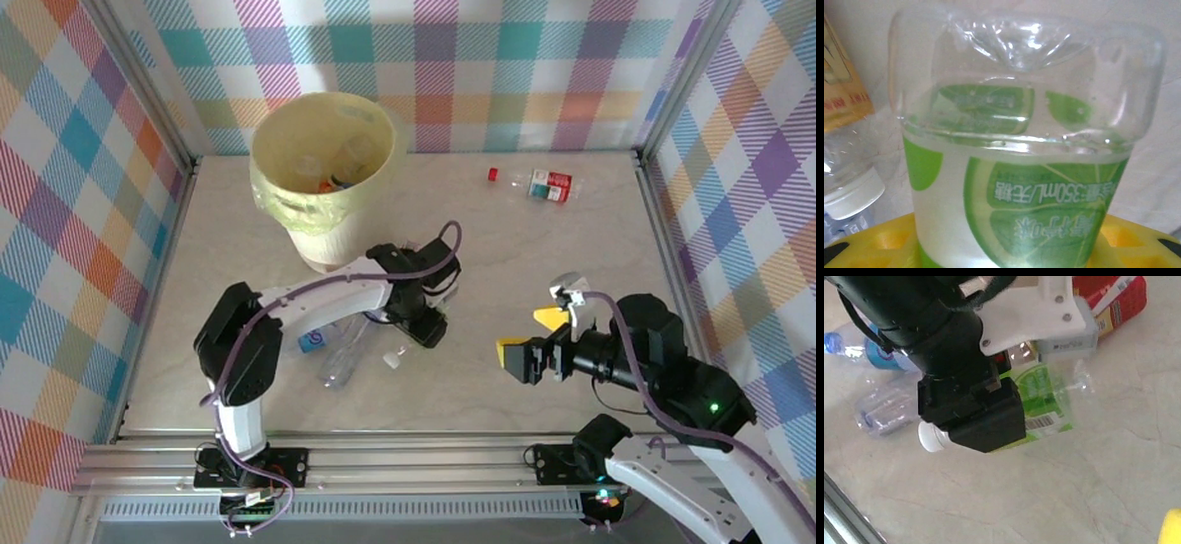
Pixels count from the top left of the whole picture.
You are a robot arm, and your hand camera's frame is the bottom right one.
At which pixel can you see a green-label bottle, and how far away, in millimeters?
[1047,403], 312 millimeters

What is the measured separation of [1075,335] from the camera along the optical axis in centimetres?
26.6

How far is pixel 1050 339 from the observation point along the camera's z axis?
268 mm

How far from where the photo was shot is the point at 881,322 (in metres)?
0.225

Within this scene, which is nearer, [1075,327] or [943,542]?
[1075,327]

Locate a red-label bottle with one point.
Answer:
(1021, 354)

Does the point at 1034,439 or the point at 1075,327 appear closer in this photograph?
the point at 1075,327

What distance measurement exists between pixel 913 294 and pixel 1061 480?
0.244 m

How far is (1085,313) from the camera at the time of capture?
26.6cm

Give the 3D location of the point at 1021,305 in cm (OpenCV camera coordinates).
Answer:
(1.2, -7.0, 26.3)

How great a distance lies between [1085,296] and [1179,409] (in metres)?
0.140

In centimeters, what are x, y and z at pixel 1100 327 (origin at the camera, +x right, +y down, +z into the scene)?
(10.2, -8.7, 42.6)

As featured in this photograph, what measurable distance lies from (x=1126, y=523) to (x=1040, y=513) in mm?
74

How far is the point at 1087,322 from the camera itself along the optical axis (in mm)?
265

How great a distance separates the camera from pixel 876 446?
47.9cm

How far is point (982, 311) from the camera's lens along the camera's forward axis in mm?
269

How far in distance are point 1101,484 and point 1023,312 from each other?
0.192 m

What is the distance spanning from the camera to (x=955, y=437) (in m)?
0.291

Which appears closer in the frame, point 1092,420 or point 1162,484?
point 1162,484
